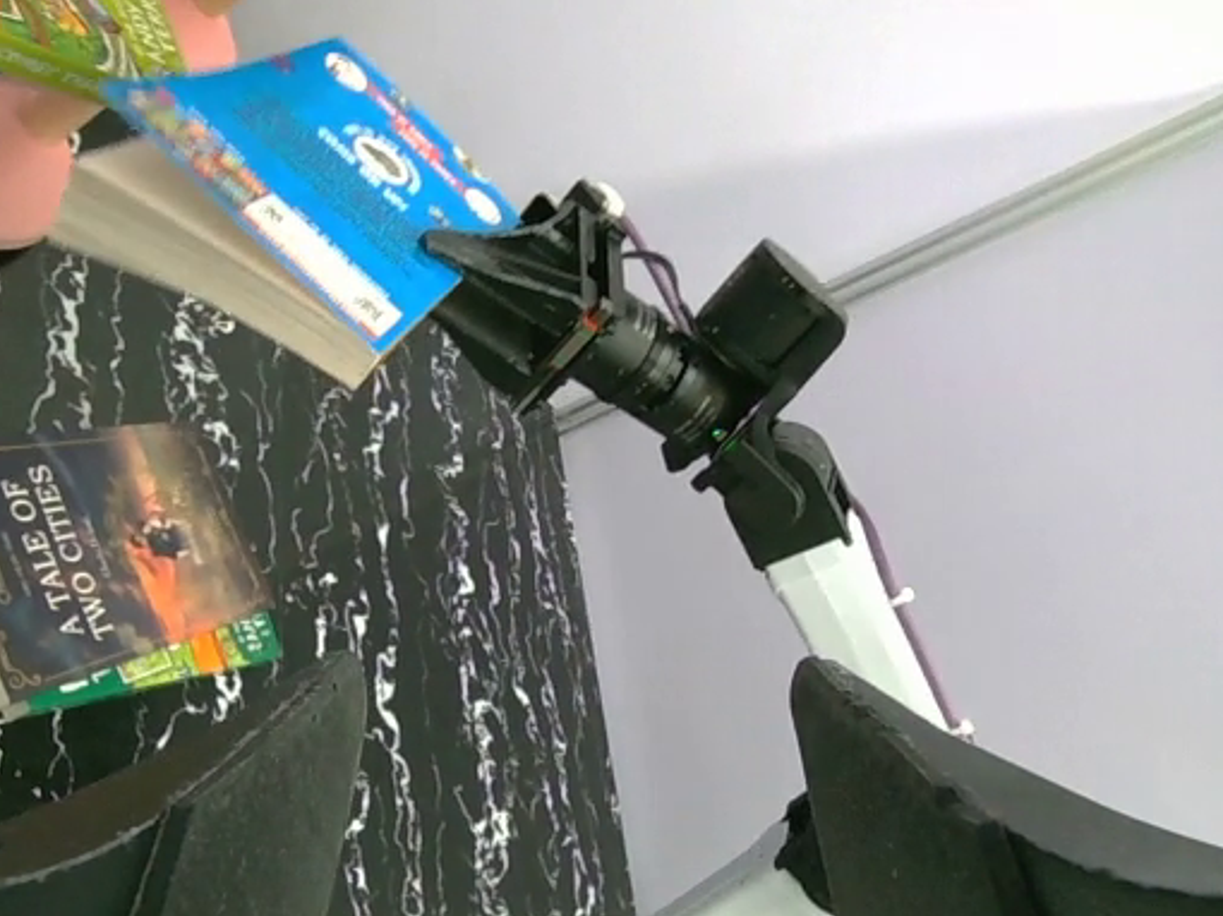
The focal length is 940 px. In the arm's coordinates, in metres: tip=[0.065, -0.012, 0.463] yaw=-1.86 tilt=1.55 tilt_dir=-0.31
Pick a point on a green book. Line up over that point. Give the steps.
Green book: pixel (65, 34)
Where the gripper would land: left of the image
Error right in the image ≈ -0.089 m (as if seen from straight overhead; perspective puts the point's pixel right of the landing spot)
Error up in the image ≈ 0.363 m
Image right, in the arm's axes = (cos(yaw), sin(yaw)) = (cos(-1.86), sin(-1.86)) = (-0.285, -0.958)
Image up, in the arm's axes = (-sin(yaw), cos(yaw)) = (0.958, -0.285)
Move = error right × image right + error up × image up = -0.089 × (-0.285, -0.958) + 0.363 × (0.958, -0.285) = (0.373, -0.018) m
Goal = tip + move = (0.065, -0.012) + (0.373, -0.018) = (0.438, -0.030) m
Length of the move = √(0.373² + (-0.018)²) = 0.373 m
Lined up already (within 0.02 m)? 0.373 ≥ 0.02, so no
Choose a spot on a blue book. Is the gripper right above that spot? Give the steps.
Blue book: pixel (317, 173)
Where the gripper would land: left of the image
Error right in the image ≈ -0.004 m
Error up in the image ≈ 0.283 m
Image right, in the arm's axes = (cos(yaw), sin(yaw)) = (cos(-1.86), sin(-1.86)) = (-0.285, -0.958)
Image up, in the arm's axes = (-sin(yaw), cos(yaw)) = (0.958, -0.285)
Move = error right × image right + error up × image up = -0.004 × (-0.285, -0.958) + 0.283 × (0.958, -0.285) = (0.272, -0.077) m
Goal = tip + move = (0.065, -0.012) + (0.272, -0.077) = (0.337, -0.089) m
Length of the move = √(0.272² + (-0.077)²) = 0.283 m
Lined up (within 0.02 m)? 0.283 ≥ 0.02, so no
